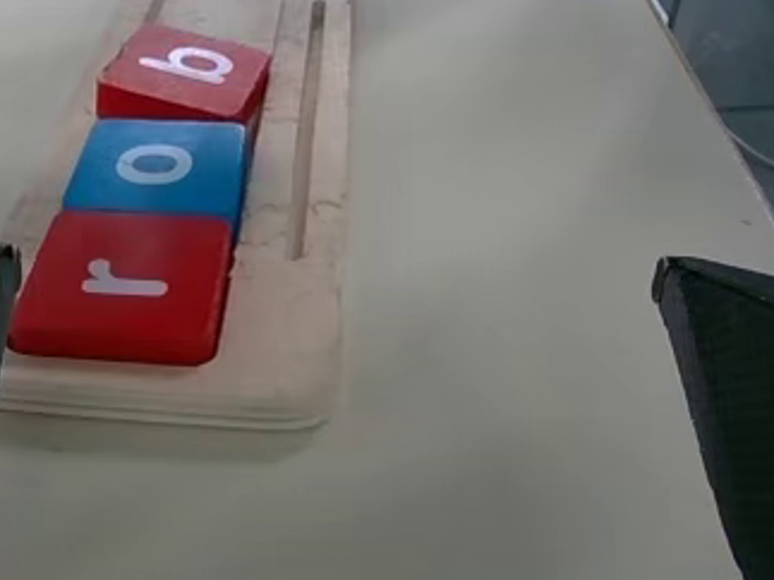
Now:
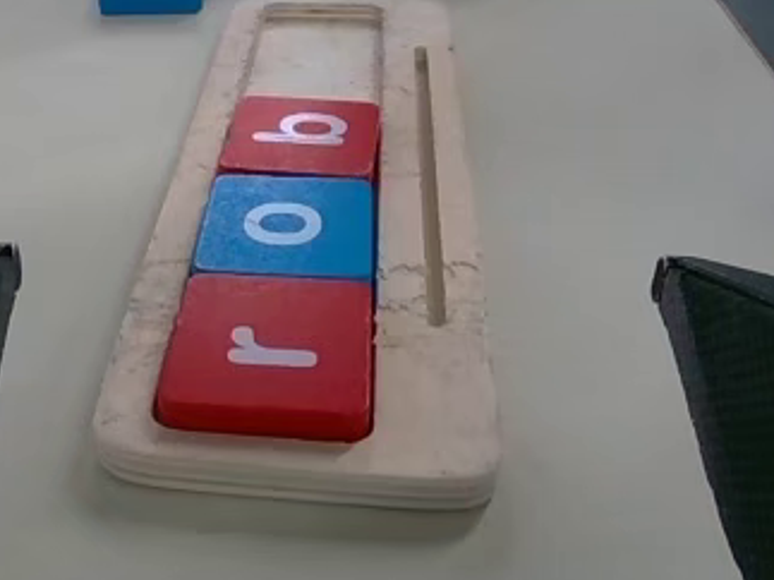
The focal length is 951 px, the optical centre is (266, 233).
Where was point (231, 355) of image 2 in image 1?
[85, 286]
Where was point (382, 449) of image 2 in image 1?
[223, 372]
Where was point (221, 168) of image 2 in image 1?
[103, 113]
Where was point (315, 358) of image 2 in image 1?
[166, 288]
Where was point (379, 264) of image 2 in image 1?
[246, 203]
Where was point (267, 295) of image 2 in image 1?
[128, 230]
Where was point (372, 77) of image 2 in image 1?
[270, 30]
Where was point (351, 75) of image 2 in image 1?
[249, 28]
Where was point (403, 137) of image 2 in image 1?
[289, 85]
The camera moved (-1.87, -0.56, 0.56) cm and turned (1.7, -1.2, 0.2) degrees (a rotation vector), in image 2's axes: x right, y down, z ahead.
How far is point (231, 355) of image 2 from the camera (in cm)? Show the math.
Same point in image 1: (85, 286)
Lens distortion: small
Without the rotation = (85, 286) rotated by (-1.7, 1.2, -0.2) degrees = (105, 315)
Parallax in x = 105 - 231 = -126 px
Pixels from centre = 105 - 266 = -161 px
Depth = (focal length * move right - pixels from centre * move ahead) / parallax = (951 * (-1.87) - (-161) * 0.56) / (-126) = (-1778.37 - (-90.16)) / (-126) = -1688.21 / (-126) = 13.4 cm
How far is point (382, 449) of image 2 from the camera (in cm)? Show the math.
Same point in image 1: (223, 372)
Lens distortion: small
Without the rotation = (223, 372) rotated by (-1.7, 1.2, -0.2) degrees = (243, 401)
Parallax in x = 243 - 382 = -139 px
Pixels from centre = 243 - 266 = -23 px
Depth = (focal length * move right - pixels from centre * move ahead) / parallax = (951 * (-1.87) - (-23) * 0.56) / (-139) = (-1778.37 - (-12.88)) / (-139) = -1765.49 / (-139) = 12.7 cm
